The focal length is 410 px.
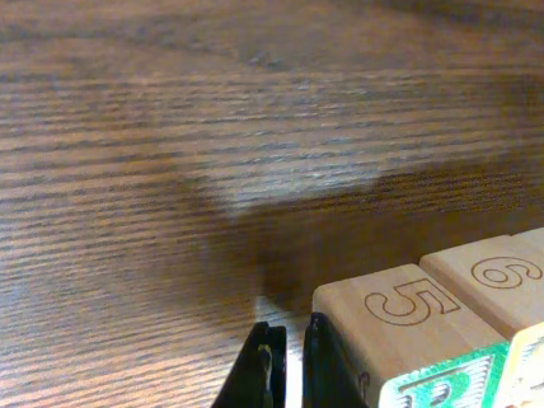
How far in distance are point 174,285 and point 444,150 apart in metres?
0.07

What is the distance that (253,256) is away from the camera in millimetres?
91

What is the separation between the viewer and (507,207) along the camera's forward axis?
0.11 meters

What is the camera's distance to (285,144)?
8.3cm

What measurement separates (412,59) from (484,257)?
0.06 metres

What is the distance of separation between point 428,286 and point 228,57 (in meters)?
0.07

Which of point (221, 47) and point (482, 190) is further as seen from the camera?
point (482, 190)

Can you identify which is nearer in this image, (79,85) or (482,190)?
(79,85)

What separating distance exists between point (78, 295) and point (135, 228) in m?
0.02

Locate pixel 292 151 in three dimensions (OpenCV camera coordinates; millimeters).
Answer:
(4, -11, 84)

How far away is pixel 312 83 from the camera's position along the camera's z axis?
0.262 feet

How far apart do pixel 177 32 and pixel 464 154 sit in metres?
0.07

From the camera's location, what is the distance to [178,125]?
2.95 inches

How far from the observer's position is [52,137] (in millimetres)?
69

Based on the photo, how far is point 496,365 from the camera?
84 mm

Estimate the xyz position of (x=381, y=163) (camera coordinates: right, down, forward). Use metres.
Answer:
(0.025, -0.009, 0.092)

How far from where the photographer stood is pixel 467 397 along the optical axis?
0.278 feet

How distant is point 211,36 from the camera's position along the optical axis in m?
0.07

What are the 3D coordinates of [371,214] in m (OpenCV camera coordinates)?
(0.024, 0.002, 0.097)

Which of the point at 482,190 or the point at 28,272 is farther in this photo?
the point at 482,190

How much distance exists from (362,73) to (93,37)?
0.05 meters
